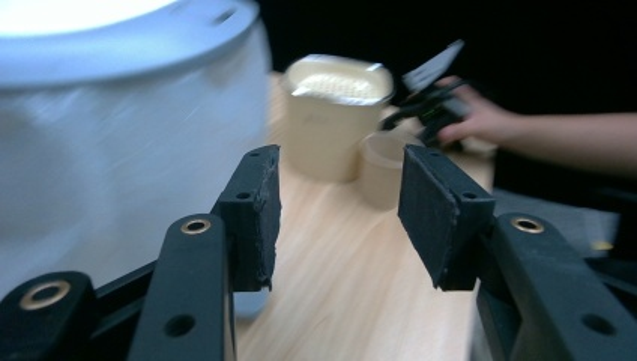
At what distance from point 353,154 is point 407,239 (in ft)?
0.432

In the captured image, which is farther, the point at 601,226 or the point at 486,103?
the point at 601,226

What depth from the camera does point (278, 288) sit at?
12.87 inches

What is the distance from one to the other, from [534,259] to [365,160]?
0.354 meters

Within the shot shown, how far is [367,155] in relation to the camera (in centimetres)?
41.2

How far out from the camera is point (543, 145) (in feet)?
1.551

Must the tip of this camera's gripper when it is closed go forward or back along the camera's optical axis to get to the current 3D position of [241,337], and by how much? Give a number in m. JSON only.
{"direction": "forward", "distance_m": 0.173}

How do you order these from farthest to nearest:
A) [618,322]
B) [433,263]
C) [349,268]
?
1. [349,268]
2. [433,263]
3. [618,322]

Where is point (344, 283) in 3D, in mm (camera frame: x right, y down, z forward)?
(27, 107, 339)

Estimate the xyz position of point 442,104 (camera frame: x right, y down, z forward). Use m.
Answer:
(0.183, -0.113, 0.481)

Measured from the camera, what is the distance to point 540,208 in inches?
55.70

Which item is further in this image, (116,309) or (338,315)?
(338,315)

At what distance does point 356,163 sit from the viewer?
1.491ft

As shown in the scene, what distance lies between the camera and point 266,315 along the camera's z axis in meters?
0.304

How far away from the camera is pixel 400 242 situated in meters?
0.390

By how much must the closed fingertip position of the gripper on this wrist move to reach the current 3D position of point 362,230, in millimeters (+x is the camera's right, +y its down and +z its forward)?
(44, 59, 288)

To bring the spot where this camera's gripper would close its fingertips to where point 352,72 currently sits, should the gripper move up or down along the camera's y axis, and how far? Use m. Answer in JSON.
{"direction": "up", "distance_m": 0.164}

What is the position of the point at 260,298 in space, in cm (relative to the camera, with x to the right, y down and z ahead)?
(-5.0, 10.1, 28.0)

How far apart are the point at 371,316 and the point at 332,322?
1.53 inches

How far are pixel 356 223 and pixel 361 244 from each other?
0.109ft

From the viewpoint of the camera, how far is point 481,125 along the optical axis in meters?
0.481

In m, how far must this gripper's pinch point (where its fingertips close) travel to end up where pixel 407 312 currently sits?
0.256

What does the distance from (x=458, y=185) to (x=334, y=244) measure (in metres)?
0.306

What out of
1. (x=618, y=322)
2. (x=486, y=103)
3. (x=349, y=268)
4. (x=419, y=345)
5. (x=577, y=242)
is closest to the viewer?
(x=618, y=322)

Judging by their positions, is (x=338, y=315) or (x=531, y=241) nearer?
(x=531, y=241)

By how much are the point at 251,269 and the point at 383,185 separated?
1.106 ft

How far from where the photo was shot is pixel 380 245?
1.259 ft
